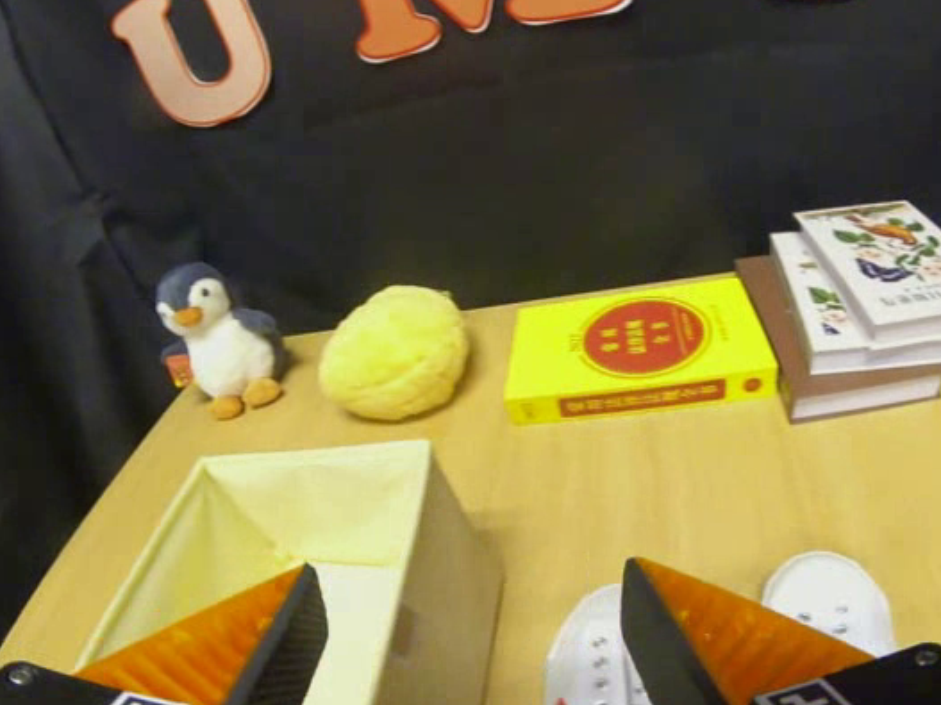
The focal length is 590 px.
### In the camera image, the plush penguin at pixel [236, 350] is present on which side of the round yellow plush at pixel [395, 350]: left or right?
Left

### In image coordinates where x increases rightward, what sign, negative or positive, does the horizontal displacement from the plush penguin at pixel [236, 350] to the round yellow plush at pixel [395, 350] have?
Positive

